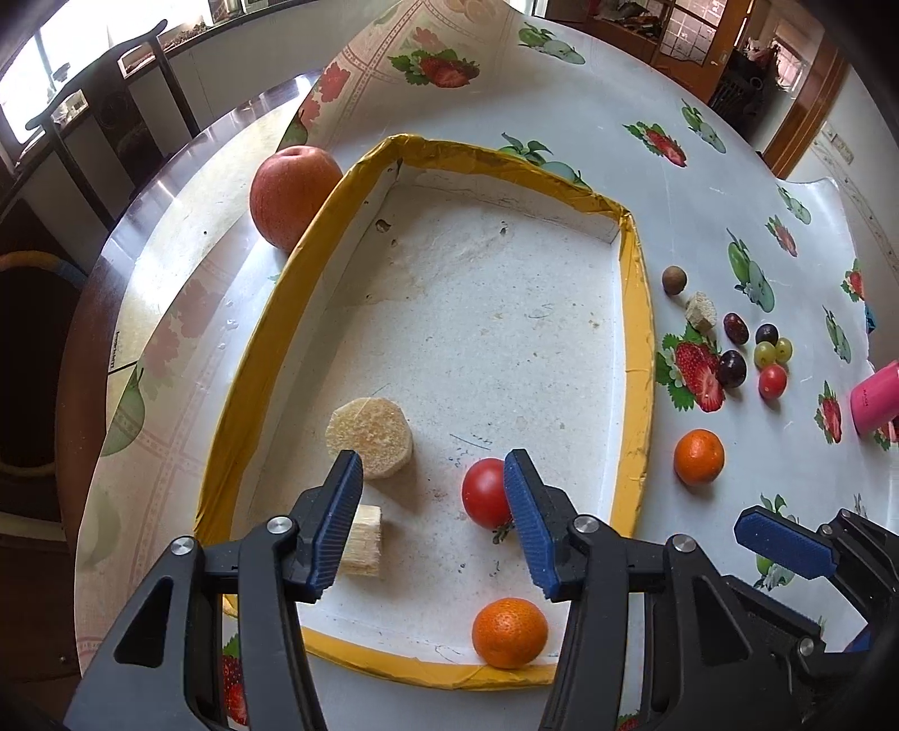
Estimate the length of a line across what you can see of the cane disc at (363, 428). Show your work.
Real size ≈ 4.0 cm
Endpoints: (336, 409), (409, 461)
Apparent size = √((409 − 336)² + (461 − 409)²) = 90 px
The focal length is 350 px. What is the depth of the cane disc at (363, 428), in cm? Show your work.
Distance from the camera = focal length × real size ÷ apparent size = 350 × 4.0 ÷ 90 = 15.6 cm
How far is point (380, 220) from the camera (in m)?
0.226
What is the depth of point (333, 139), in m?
0.250
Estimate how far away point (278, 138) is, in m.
0.340
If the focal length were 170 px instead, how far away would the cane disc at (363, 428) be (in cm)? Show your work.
Distance from the camera = focal length × real size ÷ apparent size = 170 × 4.0 ÷ 90 = 7.6 cm
